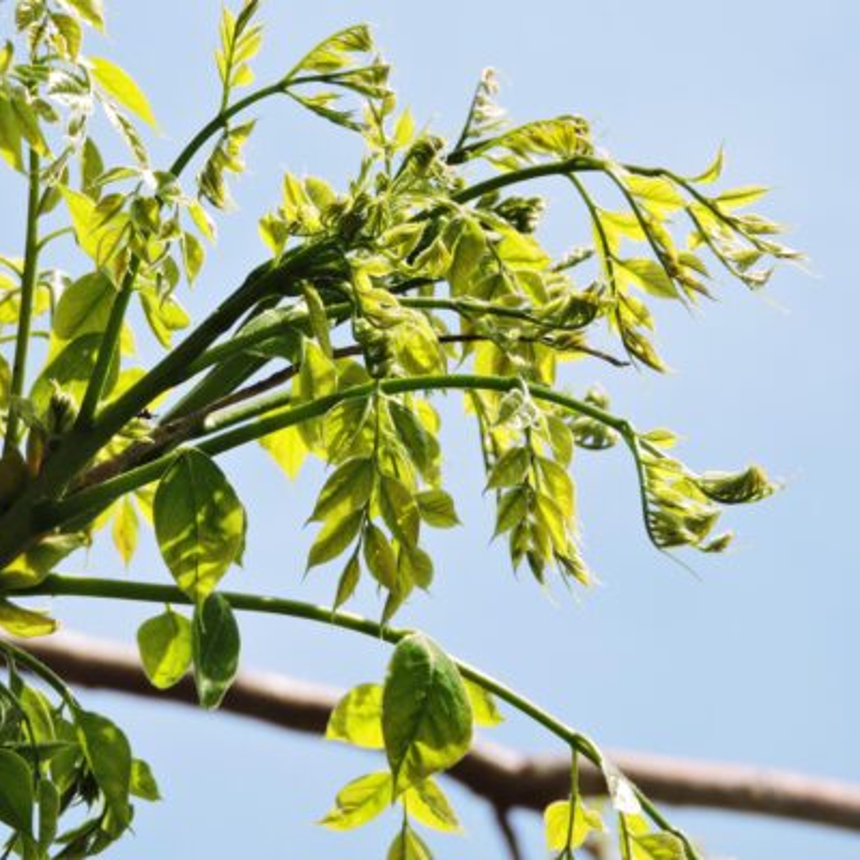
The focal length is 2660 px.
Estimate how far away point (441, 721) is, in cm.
72.7
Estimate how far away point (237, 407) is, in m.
0.808
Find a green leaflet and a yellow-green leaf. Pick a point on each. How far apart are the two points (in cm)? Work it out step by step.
Green leaflet: at (424, 710), depth ≈ 72.8 cm
Yellow-green leaf: at (198, 523), depth ≈ 73.3 cm
Gap across the image ≈ 8.0 cm
Depth gap = 73.3 − 72.8 = 0.5 cm
Total distance = √(gap across the image² + depth gap²) = √(8.0² + 0.5²) = 8.0 cm
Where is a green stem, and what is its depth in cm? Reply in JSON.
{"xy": [334, 622], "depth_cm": 76.4}
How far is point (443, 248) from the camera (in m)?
0.766
